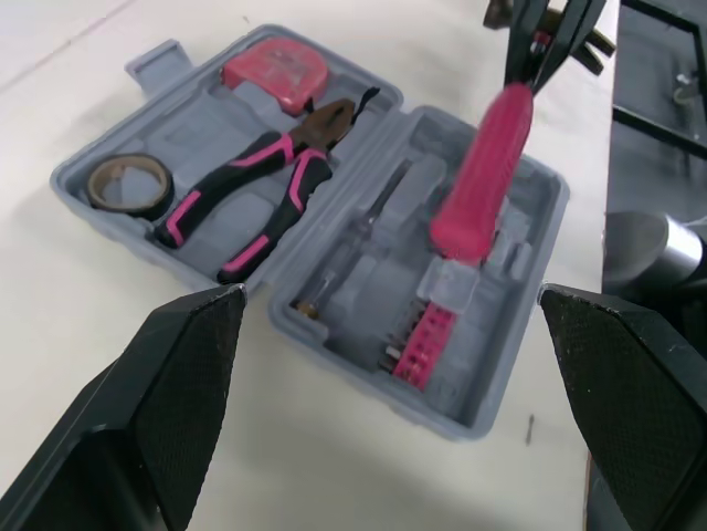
Input: Is distance camera to the spot at column 337, row 371 smaller than 8 cm?
Output: No
Input: Looking at this photo, what's the depth of the spot at column 425, row 274 (centimeters)? Answer in a sentence.
Output: I'd estimate 23.0 cm.
Input: So how far away from us is the spot at column 148, row 202 in this picture (centimeters)? Tell me briefly.
Output: 22.1 cm or so.
